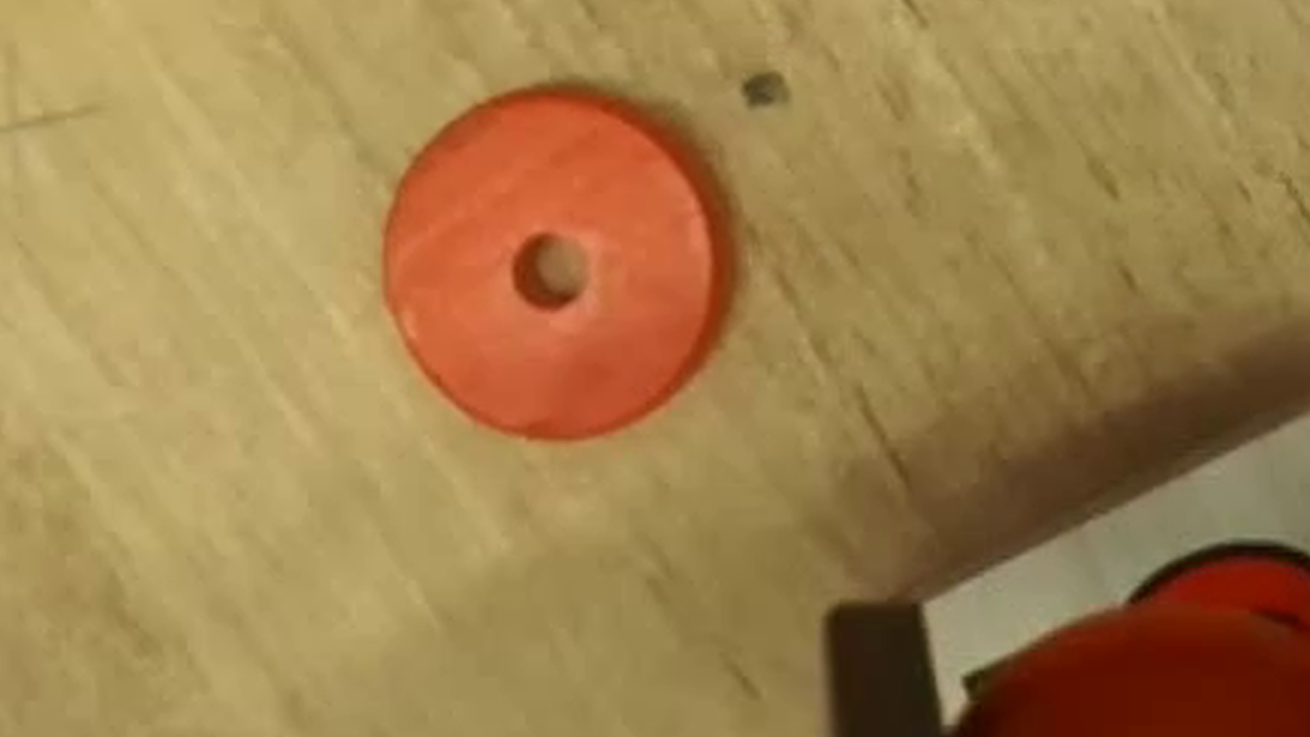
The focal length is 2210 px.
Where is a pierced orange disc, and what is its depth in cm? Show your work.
Position in the image: (559, 258)
Edge pixels: (431, 141), (677, 387)
Apparent size = √((677 − 431)² + (387 − 141)²) = 348 px
True size ≈ 3.6 cm
Distance = focal length × true size / apparent size = 2210 × 3.6 / 348 = 22.9 cm
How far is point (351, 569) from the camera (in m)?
0.25
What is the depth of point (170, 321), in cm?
24.8
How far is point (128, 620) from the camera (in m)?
0.25
